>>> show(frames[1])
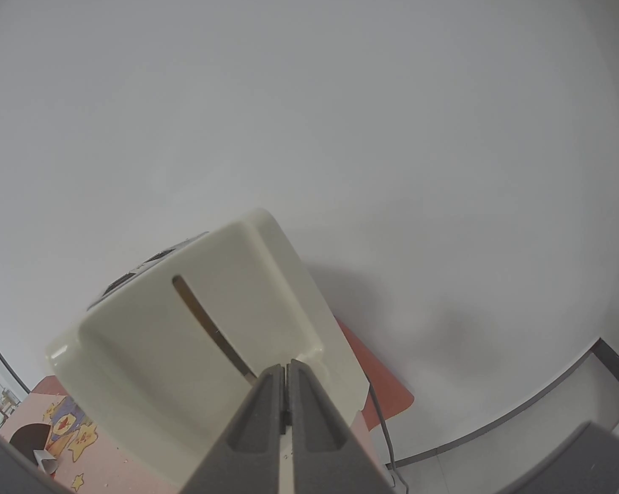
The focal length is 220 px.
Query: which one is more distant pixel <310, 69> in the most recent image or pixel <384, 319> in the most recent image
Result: pixel <384, 319> in the most recent image
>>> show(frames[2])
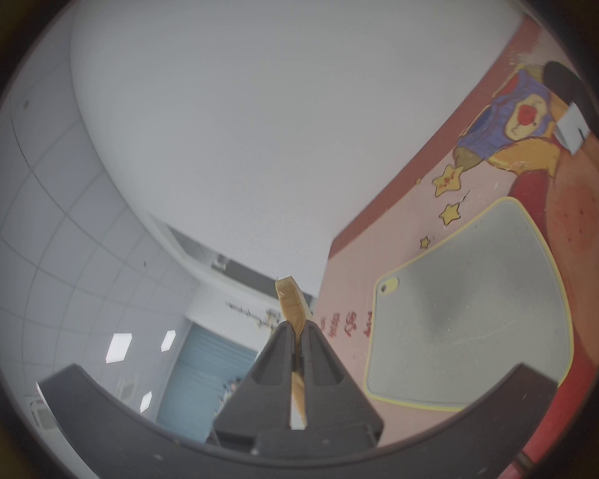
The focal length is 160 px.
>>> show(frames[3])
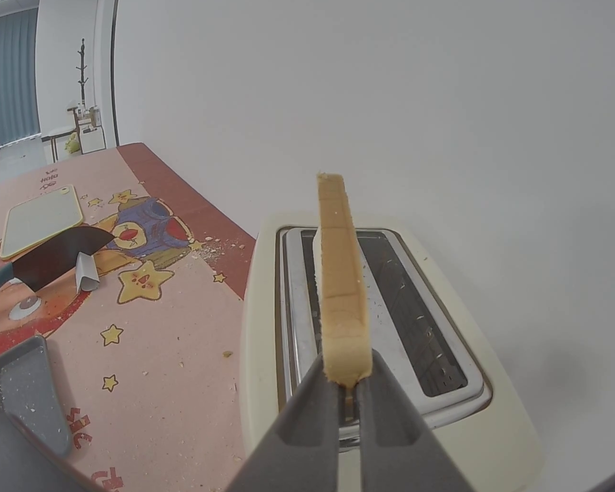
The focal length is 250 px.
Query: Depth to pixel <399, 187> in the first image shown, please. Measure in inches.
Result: 9.1 in
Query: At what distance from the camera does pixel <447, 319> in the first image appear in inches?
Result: 11.7 in
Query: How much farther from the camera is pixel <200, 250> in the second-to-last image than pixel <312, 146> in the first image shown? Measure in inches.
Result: 150.9 in
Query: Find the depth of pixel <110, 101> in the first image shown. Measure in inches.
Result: 7.1 in
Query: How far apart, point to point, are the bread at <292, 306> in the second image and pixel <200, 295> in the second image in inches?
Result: 218.7 in
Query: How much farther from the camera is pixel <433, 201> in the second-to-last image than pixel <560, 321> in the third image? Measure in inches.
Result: 3.3 in
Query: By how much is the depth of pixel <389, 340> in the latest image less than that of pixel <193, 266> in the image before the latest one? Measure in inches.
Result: 102.3 in
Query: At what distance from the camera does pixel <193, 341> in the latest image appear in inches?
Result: 10.8 in
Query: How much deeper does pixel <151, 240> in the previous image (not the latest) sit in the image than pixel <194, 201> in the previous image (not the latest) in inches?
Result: 55.8 in
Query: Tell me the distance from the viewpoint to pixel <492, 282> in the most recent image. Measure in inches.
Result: 6.9 in
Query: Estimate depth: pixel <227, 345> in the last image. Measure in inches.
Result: 10.8 in
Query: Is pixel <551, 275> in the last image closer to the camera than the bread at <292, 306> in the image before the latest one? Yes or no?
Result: no
